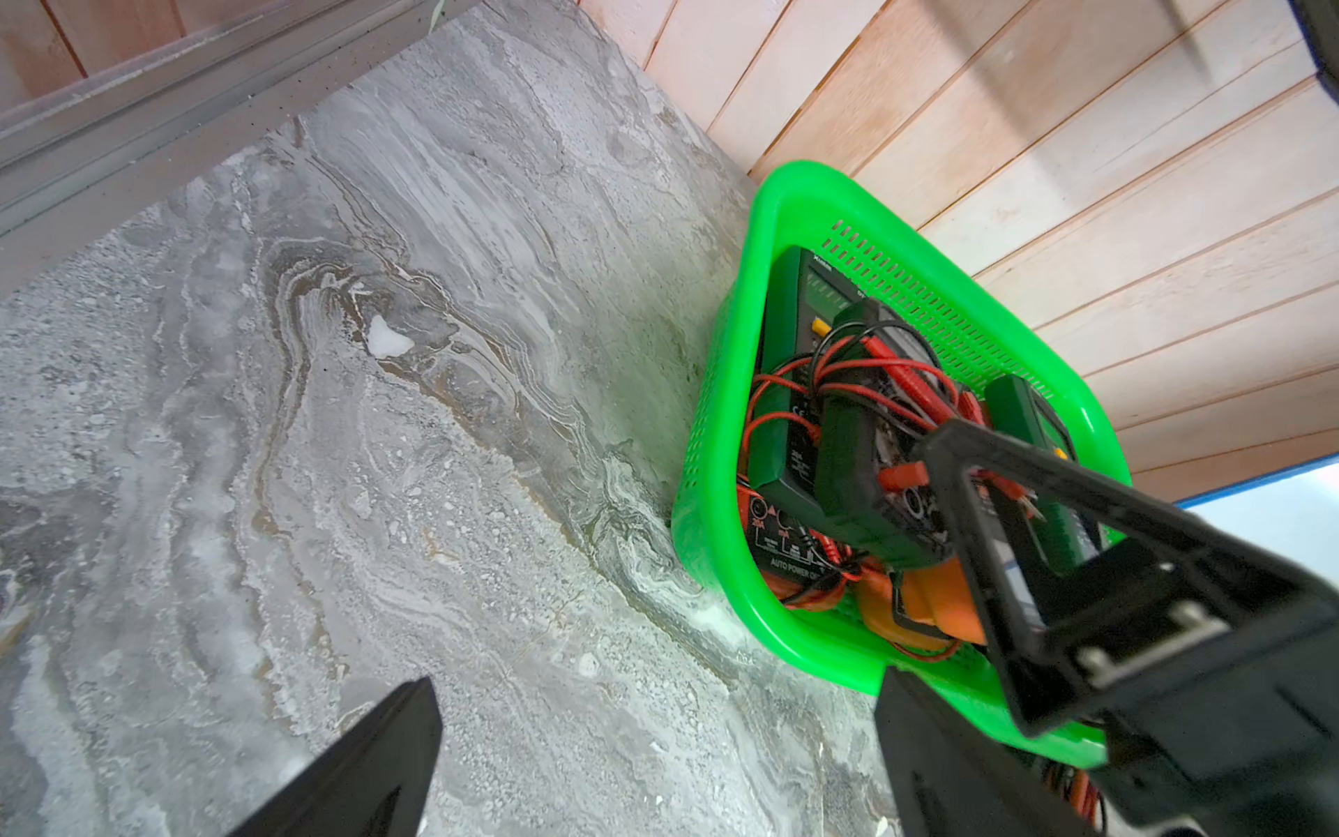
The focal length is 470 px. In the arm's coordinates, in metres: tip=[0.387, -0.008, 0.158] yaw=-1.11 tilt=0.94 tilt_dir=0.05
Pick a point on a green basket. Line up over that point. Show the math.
Green basket: pixel (811, 207)
Where the gripper would land: (505, 654)
Offset right in the picture: about 0.136 m
Offset up in the picture: about 0.228 m
Picture right, in the arm's axes = (cos(yaw), sin(yaw)) = (cos(-1.11), sin(-1.11)) = (0.445, -0.896)
Picture up, in the arm's axes = (-sin(yaw), cos(yaw)) = (0.896, 0.445)
Move = offset right * picture right + offset up * picture up = 0.136 * (0.445, -0.896) + 0.228 * (0.896, 0.445) = (0.265, -0.020) m
Target = tip + move = (0.387, -0.008) + (0.265, -0.020) = (0.652, -0.028) m
Distance to move = sqrt(0.265^2 + (-0.020)^2) = 0.266 m
Lined up already (within 0.02 m)? 0.266 >= 0.02, so no
